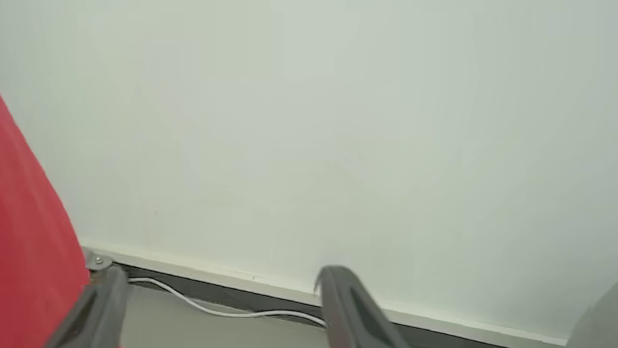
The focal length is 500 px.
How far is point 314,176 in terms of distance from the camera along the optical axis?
65.8 cm

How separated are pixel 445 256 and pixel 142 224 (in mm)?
443

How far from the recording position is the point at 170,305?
2.494ft

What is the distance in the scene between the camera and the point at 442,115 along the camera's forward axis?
0.593 metres

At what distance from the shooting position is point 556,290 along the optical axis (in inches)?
25.33

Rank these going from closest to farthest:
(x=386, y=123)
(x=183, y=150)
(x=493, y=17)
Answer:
(x=493, y=17) → (x=386, y=123) → (x=183, y=150)

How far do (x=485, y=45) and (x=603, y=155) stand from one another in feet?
0.547

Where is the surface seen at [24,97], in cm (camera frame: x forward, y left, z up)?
(70.6, 42.8, 12.1)

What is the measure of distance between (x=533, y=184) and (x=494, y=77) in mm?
128

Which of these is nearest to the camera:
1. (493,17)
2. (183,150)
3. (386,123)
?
(493,17)

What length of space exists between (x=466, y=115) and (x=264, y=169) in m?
0.244

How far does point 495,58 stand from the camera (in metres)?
0.560

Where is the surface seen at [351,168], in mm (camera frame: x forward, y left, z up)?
(643, -51, 5)

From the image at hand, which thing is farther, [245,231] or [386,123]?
[245,231]

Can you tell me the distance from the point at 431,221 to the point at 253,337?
0.975ft

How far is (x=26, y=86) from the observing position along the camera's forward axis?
2.284 feet

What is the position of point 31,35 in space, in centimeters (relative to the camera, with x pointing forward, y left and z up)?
(66.1, 38.5, 19.9)

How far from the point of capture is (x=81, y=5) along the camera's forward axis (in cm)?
62.9

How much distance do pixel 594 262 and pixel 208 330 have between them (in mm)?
494

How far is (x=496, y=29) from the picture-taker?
0.549 metres

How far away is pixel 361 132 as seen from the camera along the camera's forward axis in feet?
2.036

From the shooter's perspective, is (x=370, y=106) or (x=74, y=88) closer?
(x=370, y=106)

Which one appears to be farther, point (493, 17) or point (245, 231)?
point (245, 231)
